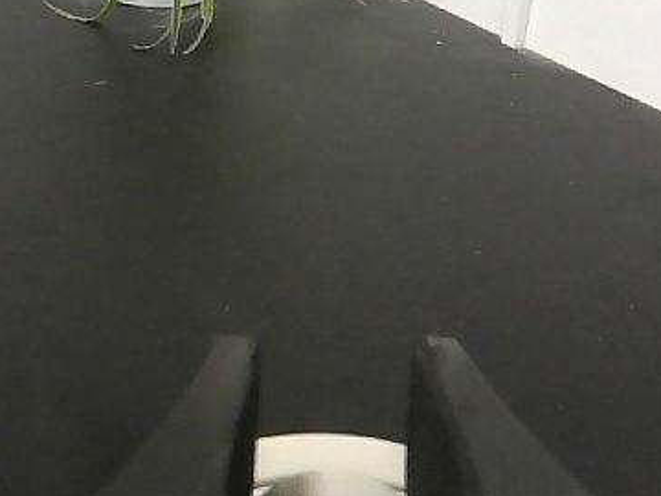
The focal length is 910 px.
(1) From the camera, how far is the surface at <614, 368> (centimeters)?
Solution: The surface at <614, 368> sits about 57.0 cm away.
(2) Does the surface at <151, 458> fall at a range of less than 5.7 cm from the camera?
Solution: no
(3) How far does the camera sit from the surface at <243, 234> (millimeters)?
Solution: That's 682 mm.
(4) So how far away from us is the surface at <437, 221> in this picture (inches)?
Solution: 28.0 in from the camera.
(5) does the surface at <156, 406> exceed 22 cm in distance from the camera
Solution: yes
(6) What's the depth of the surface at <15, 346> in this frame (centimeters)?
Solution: That's 56.1 cm.
